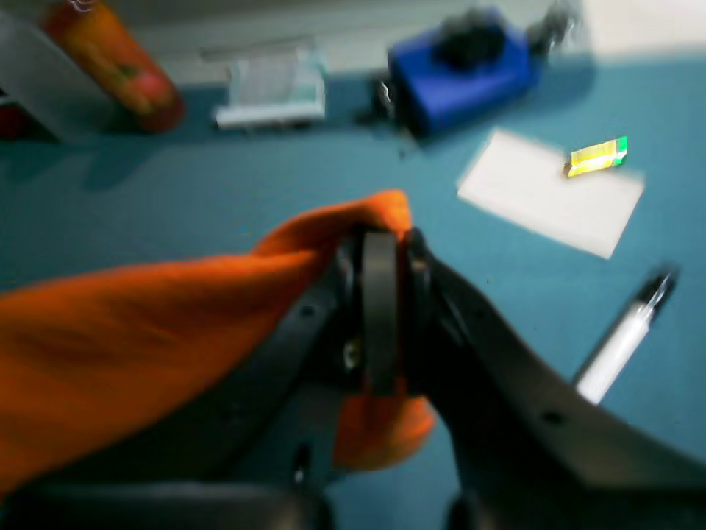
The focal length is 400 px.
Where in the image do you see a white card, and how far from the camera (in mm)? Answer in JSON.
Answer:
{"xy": [546, 193], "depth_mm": 332}

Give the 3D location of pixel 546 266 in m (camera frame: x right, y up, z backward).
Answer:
(0.155, -0.001, -0.308)

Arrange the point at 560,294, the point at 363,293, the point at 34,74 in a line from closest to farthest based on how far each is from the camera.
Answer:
the point at 363,293 → the point at 560,294 → the point at 34,74

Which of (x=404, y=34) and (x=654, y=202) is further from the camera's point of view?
(x=404, y=34)

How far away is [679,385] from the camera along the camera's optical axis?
253 millimetres

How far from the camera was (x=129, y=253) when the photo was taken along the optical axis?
1.380 ft

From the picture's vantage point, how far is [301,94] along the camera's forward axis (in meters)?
0.43

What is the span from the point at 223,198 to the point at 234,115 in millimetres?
94

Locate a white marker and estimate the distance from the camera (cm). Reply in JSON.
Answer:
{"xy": [617, 338], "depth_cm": 26.4}

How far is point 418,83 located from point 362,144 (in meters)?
0.08

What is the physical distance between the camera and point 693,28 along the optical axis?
0.36 metres

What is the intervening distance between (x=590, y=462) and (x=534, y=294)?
28.2 cm

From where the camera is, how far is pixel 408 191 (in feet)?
1.21

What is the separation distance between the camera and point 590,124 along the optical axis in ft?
1.14

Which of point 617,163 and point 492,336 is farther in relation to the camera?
point 617,163

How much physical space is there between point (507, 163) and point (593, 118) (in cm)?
9.1

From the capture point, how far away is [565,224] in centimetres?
31.7

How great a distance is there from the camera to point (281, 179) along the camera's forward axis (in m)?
0.41

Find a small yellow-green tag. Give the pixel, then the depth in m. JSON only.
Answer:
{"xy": [597, 155], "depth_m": 0.329}

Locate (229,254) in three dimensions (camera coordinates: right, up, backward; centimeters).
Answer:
(-11.4, 1.0, -39.2)
